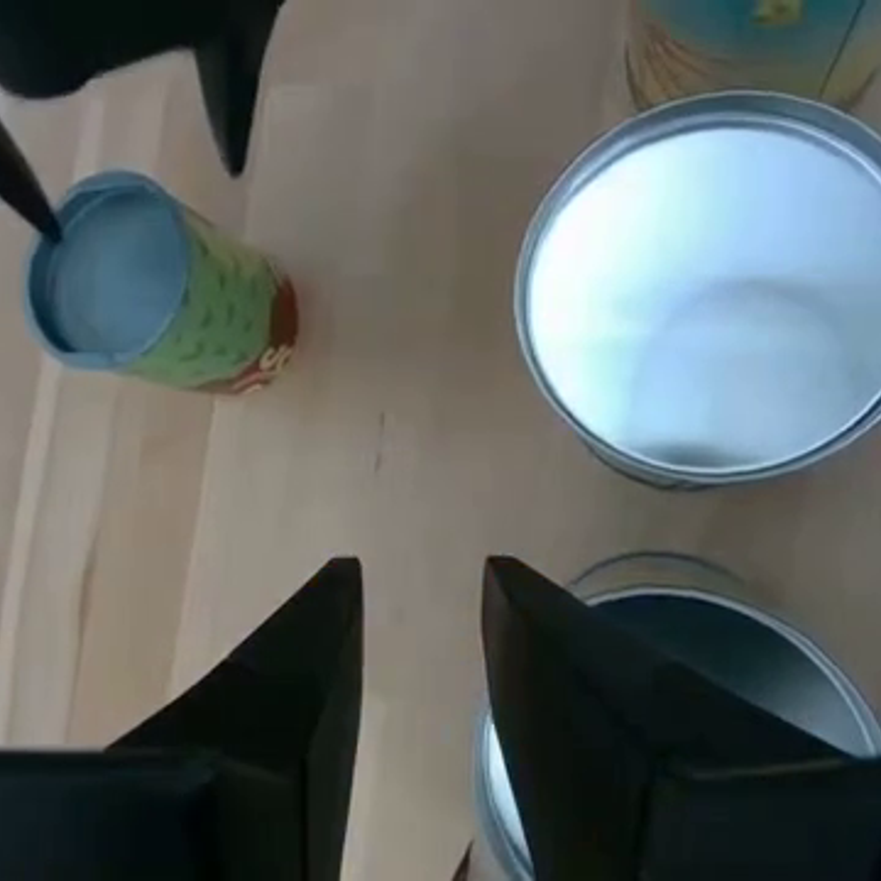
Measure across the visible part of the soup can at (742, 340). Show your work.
Real span: about 6.8 cm
Opposite edges: (694, 98), (769, 475)
Span in pixels = sqrt((769 - 694)^2 + (475 - 98)^2) = 384 px
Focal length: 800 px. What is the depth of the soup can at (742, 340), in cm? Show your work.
Depth = focal length * real span / span in pixels = 800 * 6.8 / 384 = 14.2 cm
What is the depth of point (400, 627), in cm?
29.9
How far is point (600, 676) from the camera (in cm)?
7.1
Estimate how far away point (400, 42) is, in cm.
31.4
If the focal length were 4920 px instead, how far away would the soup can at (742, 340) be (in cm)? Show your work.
Depth = focal length * real span / span in pixels = 4920 * 6.8 / 384 = 87.1 cm
